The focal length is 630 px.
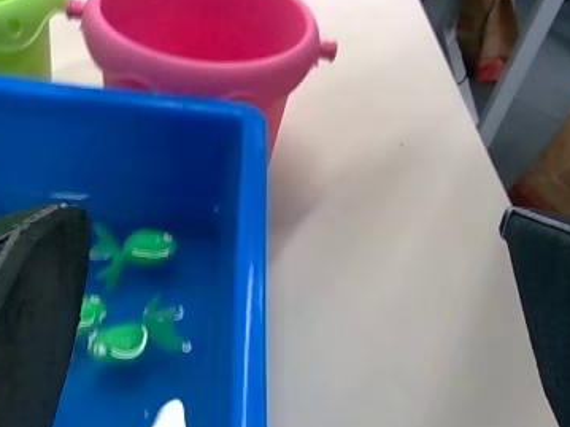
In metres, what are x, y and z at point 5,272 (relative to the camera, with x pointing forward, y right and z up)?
(0.064, -0.030, -0.006)

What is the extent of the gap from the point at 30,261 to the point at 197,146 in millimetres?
182

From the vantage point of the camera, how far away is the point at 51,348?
7.6 cm

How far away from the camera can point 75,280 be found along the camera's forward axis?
0.090m

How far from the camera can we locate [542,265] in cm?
8.7

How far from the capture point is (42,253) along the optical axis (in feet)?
0.238

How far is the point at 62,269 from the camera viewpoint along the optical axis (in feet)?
0.268

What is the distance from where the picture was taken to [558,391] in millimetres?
82

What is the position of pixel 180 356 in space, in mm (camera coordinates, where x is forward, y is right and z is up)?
(217, -37, -51)

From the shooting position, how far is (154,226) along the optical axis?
0.266 m

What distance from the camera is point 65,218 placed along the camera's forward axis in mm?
82

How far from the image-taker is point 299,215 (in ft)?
1.033

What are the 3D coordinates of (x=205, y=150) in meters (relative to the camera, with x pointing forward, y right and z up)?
(0.248, -0.032, 0.025)
